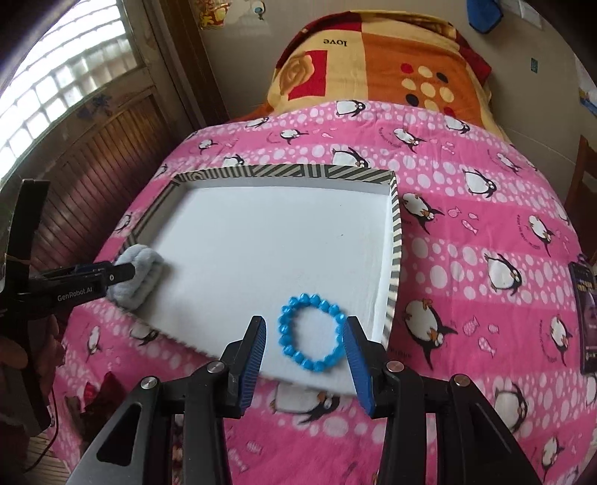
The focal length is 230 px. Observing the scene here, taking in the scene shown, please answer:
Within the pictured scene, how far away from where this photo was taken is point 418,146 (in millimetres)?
277

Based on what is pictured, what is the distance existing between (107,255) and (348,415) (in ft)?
1.36

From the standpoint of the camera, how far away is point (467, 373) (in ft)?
0.45

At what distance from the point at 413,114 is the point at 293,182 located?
0.25 meters

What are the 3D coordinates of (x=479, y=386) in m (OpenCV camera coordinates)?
(0.150, 0.102, 0.128)

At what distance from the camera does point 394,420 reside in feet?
0.17

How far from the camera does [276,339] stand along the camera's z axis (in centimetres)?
18.4

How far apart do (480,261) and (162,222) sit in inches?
16.50

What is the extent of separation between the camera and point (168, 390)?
6.5cm

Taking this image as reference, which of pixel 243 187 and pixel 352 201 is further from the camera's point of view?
pixel 243 187

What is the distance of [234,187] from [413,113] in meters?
0.32

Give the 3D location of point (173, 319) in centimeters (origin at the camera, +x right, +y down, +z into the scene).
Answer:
(-13.4, 5.8, 21.1)

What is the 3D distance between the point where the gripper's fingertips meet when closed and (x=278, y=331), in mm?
65

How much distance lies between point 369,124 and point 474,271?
0.27m

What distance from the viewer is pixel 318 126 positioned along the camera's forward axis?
33.9 centimetres

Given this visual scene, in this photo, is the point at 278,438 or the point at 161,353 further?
the point at 161,353

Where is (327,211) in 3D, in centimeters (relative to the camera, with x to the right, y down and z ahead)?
(3.0, -6.0, 25.4)

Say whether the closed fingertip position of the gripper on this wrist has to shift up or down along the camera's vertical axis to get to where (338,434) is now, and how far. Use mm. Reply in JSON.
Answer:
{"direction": "down", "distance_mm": 89}

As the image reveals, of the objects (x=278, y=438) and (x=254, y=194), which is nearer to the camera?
(x=278, y=438)

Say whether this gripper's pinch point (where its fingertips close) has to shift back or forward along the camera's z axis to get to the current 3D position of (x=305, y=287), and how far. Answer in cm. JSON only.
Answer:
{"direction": "forward", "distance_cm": 7.8}

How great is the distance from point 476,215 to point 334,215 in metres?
0.18

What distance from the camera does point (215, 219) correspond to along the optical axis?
0.28 m

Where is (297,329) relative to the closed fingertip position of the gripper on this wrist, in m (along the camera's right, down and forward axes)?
(-0.003, 0.017, 0.055)

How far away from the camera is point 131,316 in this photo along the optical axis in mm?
223

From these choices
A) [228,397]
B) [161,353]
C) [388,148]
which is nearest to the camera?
[228,397]

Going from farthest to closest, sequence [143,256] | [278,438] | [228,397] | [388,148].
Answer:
[388,148]
[143,256]
[278,438]
[228,397]

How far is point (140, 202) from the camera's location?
34.8 cm
